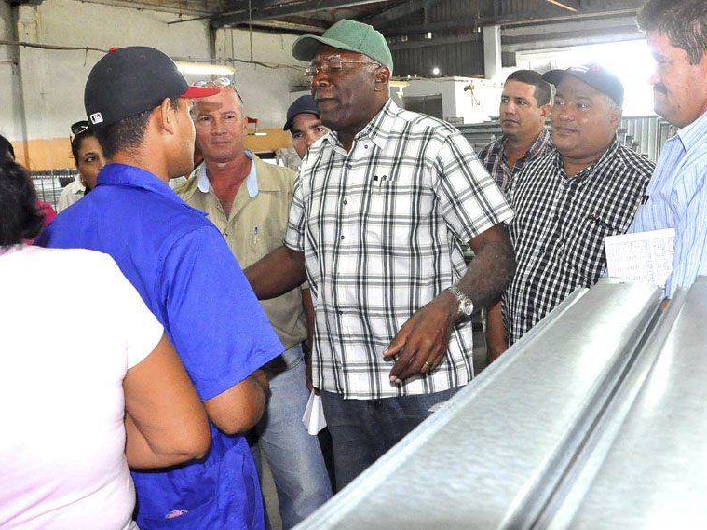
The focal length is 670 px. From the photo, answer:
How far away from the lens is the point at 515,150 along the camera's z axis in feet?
12.4

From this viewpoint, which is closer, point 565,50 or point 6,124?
point 6,124

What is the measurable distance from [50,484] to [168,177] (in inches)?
30.1

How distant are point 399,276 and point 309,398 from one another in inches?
29.8

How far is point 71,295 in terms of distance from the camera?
106cm

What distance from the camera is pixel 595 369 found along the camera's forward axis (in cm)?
69

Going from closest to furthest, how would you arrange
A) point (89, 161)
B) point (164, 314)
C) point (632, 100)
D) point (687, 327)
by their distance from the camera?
point (687, 327) → point (164, 314) → point (89, 161) → point (632, 100)

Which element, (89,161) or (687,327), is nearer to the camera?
(687,327)

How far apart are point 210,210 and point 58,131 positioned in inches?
391

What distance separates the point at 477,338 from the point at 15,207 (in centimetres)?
527

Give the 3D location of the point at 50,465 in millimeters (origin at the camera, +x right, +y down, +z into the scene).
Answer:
(-467, 309, 1033)

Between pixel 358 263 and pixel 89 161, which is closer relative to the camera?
pixel 358 263

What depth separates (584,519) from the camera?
17.5 inches

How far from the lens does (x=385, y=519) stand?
1.49ft

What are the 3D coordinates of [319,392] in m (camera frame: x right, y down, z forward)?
(-0.11, 0.42, 2.23)

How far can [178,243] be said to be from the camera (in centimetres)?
134

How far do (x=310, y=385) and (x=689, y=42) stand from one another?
5.77 feet

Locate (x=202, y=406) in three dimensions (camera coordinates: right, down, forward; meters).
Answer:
(-0.29, 0.27, 1.29)

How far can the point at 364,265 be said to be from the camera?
198cm

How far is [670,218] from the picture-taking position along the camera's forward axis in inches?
58.0

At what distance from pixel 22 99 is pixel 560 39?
36.7 ft

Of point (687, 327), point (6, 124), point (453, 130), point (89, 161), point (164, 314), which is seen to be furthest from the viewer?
point (6, 124)

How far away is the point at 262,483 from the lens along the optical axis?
3.58 metres
